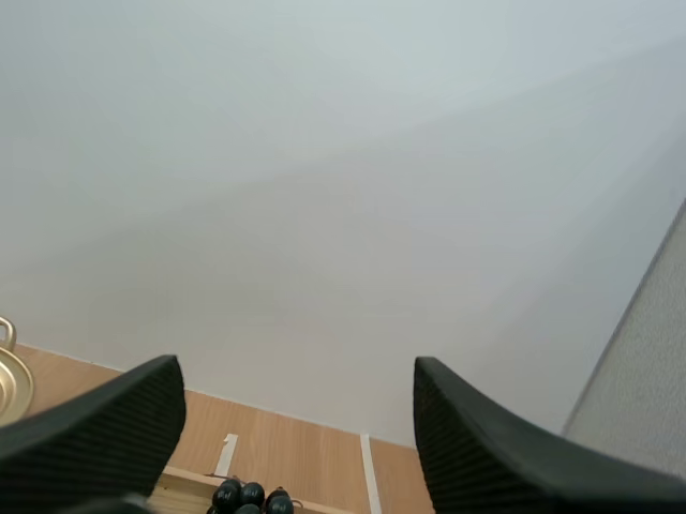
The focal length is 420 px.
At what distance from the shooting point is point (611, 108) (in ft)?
1.49

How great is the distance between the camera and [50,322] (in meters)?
0.48

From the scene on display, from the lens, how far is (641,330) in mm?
496

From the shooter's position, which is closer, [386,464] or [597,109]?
[597,109]

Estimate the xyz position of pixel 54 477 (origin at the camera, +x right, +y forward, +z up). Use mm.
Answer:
(-47, 67, -35)

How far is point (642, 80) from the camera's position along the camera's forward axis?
1.481ft

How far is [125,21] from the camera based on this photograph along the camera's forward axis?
0.40 m

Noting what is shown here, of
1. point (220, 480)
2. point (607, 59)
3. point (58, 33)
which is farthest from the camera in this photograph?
point (607, 59)

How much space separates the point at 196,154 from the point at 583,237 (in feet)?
1.48

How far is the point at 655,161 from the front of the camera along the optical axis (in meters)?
0.47

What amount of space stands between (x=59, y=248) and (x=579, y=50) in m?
0.61

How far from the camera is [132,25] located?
15.94 inches

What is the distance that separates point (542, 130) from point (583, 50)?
91 millimetres

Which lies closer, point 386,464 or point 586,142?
point 586,142

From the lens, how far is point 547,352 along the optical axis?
1.735ft

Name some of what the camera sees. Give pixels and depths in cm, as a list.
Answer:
- tray (188, 480): 36.0 cm
- grapes (249, 496): 33.2 cm

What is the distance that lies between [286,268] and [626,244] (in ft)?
1.33

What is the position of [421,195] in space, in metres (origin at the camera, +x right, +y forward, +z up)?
(0.085, 0.465, 0.074)
